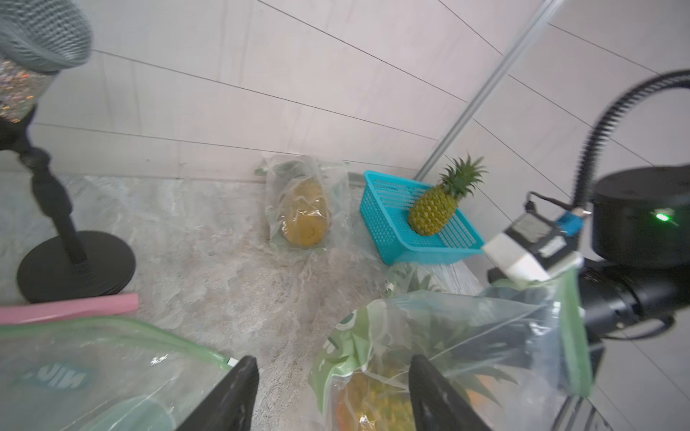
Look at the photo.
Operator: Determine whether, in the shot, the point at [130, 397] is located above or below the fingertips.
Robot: below
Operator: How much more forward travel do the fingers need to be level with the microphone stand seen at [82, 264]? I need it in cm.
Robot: 20.0cm
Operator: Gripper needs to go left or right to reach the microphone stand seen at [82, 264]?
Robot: left
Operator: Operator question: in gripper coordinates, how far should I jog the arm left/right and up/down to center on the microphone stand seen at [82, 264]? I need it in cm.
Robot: left: 33.3cm / down: 9.7cm
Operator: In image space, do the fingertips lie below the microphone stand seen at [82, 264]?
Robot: yes
